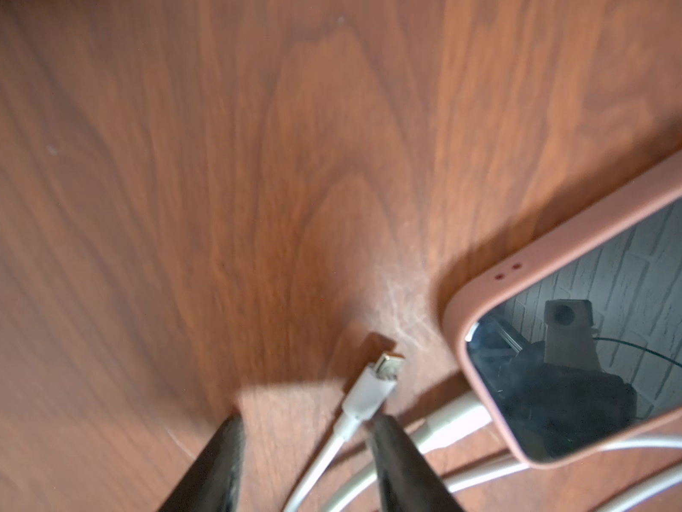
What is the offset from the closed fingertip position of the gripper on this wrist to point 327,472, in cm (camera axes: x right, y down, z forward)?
(0.4, 2.5, 1.3)

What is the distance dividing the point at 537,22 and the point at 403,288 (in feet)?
0.199

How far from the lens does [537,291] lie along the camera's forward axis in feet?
0.263

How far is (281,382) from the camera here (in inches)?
3.48

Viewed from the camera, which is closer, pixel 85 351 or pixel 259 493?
pixel 85 351

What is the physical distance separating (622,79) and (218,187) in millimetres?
93

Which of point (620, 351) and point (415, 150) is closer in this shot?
point (415, 150)

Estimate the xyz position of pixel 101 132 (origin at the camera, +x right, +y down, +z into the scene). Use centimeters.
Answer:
(-5.1, -2.5, 5.7)

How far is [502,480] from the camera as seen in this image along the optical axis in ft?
0.406

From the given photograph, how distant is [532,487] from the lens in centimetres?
12.8

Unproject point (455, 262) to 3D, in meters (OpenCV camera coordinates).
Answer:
(0.031, 0.002, 0.082)

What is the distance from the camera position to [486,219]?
78 millimetres

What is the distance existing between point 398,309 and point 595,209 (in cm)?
5.4

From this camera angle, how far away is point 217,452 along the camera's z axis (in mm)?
71

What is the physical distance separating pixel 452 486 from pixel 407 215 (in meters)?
0.106

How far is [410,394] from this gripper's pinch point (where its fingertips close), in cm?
3.4

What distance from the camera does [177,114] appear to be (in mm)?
58

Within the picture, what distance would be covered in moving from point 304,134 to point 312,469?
0.350 ft

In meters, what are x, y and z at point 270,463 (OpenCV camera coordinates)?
(-0.026, 0.071, 0.101)

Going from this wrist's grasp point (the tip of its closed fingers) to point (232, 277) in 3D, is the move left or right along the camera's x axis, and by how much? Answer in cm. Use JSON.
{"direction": "left", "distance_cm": 1.9}

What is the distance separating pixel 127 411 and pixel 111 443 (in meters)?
0.016

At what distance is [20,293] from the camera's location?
0.066 m

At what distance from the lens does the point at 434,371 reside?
0.313ft

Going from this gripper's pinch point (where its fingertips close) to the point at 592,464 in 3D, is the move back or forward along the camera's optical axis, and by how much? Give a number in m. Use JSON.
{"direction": "forward", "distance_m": 0.034}
